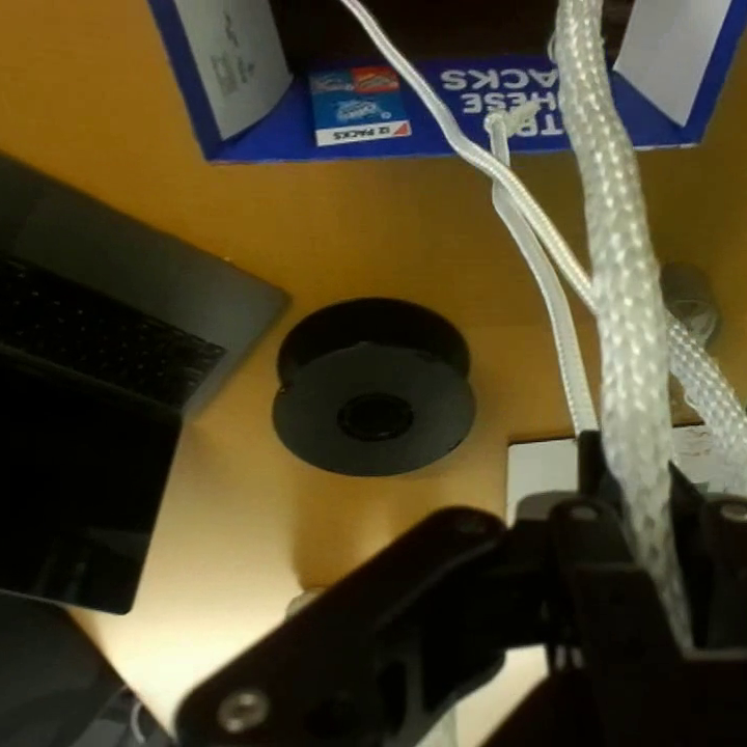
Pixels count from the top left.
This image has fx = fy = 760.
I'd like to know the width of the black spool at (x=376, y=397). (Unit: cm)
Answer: 17.5 centimeters
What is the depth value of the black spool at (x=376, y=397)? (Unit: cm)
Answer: 73.0 centimeters or so.
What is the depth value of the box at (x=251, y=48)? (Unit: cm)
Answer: 35.7 centimeters.
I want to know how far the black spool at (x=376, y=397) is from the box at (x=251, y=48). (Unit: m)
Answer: 0.411 meters or so.
